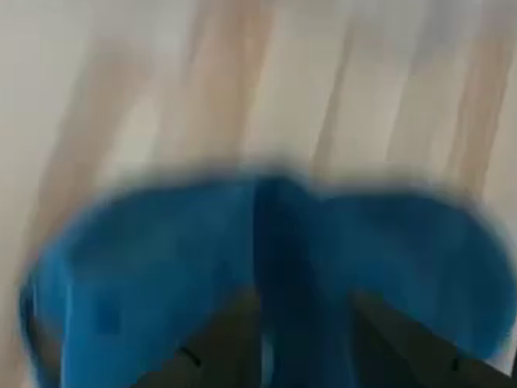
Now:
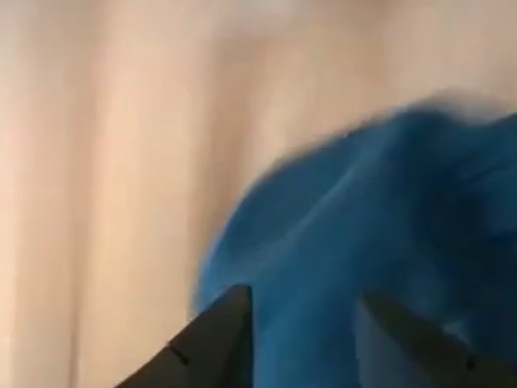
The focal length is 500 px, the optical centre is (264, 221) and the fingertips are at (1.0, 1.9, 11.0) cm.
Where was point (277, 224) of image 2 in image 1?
[128, 235]
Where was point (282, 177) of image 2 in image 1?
[142, 199]
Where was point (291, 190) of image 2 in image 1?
[149, 210]
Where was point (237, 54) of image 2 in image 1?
[107, 79]
